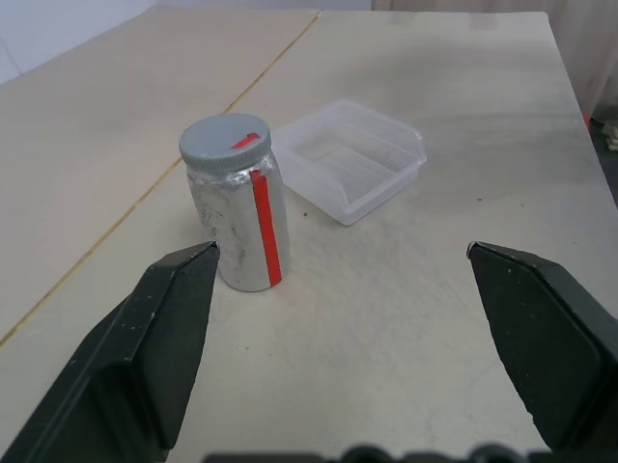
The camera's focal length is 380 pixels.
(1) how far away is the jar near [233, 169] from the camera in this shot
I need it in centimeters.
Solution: I'd estimate 19.9 cm.
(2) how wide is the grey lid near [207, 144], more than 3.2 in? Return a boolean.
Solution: False
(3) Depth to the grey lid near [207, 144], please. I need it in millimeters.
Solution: The depth is 198 mm.
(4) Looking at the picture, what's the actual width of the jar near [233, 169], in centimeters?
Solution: It's about 5.1 cm across.
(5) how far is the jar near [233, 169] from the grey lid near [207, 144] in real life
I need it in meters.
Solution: I get 0.019 m.
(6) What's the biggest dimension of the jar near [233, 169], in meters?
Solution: About 0.114 m.
